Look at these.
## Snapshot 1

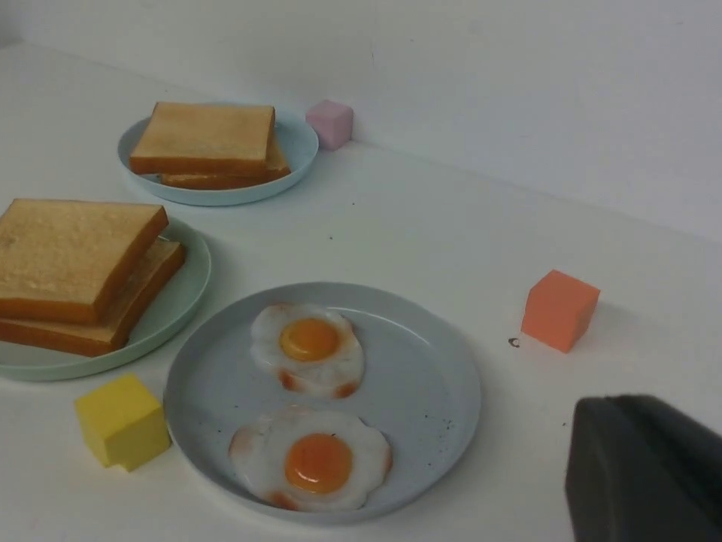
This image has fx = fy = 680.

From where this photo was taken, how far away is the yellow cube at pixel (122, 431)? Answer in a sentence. The distance between the lens and the yellow cube at pixel (122, 431) is 358 millimeters.
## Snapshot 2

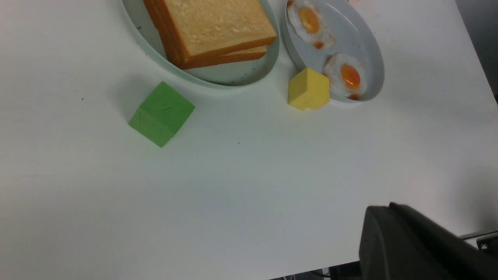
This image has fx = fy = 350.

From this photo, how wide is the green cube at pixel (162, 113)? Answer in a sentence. Side to side, the width of the green cube at pixel (162, 113) is about 36 millimeters.
